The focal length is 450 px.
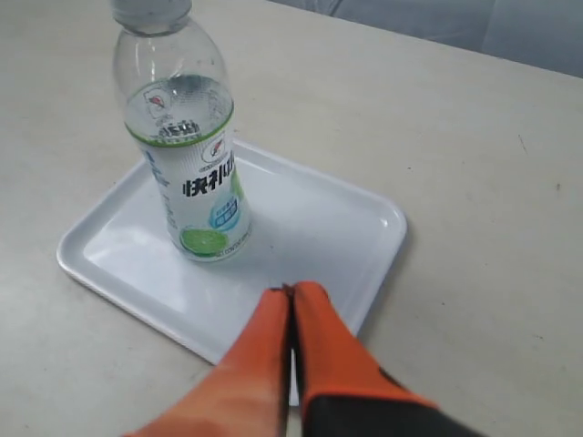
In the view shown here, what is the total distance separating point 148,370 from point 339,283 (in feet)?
0.521

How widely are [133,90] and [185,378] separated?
0.673 ft

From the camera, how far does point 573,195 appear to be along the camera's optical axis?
0.419 meters

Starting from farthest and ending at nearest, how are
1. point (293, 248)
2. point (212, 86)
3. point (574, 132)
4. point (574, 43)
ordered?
point (574, 43) → point (574, 132) → point (293, 248) → point (212, 86)

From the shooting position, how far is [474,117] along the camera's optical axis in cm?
49.2

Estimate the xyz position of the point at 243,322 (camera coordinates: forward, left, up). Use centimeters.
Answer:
(35.0, 3.6, -9.5)

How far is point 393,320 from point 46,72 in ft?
1.704

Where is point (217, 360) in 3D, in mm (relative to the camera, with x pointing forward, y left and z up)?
(330, 53, -117)

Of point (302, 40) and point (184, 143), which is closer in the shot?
point (184, 143)

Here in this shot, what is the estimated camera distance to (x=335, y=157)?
463 mm

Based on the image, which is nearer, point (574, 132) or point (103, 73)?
point (574, 132)

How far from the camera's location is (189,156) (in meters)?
0.277

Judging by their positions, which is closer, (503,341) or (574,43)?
(503,341)

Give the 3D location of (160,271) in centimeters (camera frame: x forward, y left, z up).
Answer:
(38.2, 11.0, -6.1)

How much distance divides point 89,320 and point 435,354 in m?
0.268

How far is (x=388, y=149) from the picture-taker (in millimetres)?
466

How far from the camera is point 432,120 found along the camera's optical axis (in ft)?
1.612

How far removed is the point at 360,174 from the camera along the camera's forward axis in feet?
1.466

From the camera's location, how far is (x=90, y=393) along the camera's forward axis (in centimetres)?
32.4

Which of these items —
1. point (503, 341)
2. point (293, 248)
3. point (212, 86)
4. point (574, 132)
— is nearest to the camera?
point (212, 86)

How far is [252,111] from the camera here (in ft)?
1.682

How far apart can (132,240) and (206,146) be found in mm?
169

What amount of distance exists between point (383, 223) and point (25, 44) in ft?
1.804
